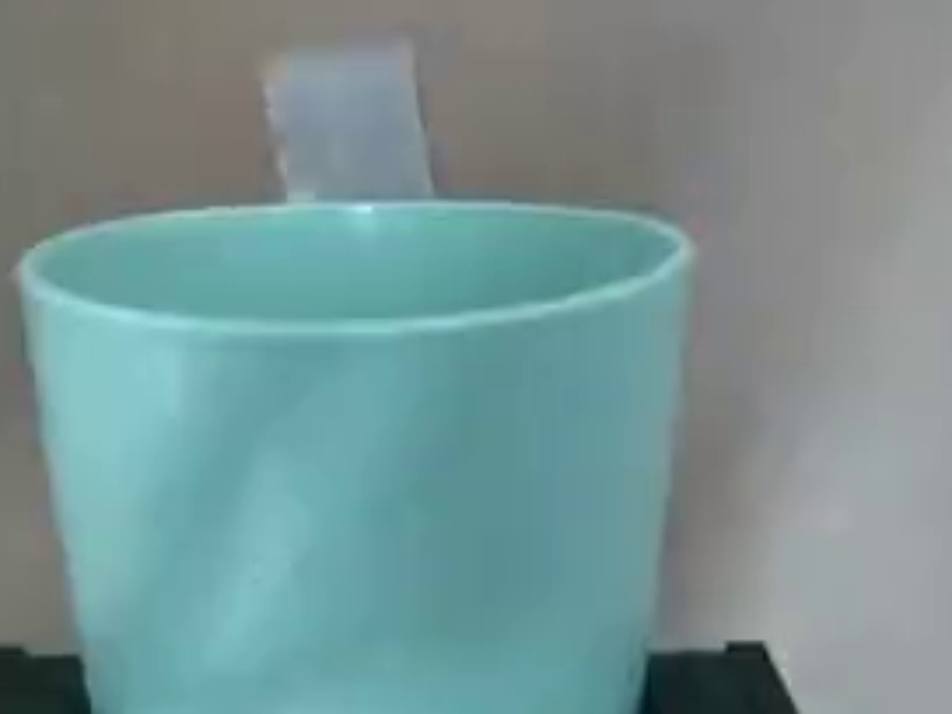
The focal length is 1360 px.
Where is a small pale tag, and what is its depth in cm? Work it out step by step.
Location: (344, 124)
Endpoints: (270, 135), (420, 117)
Span in pixels = √((420 − 270)² + (135 − 117)²) = 151 px
Real span ≈ 3.0 cm
Depth = focal length × real span ÷ span in pixels = 1360 × 3.0 ÷ 151 = 27.0 cm
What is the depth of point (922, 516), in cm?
25.8
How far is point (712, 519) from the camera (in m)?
0.261
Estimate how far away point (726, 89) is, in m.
0.265
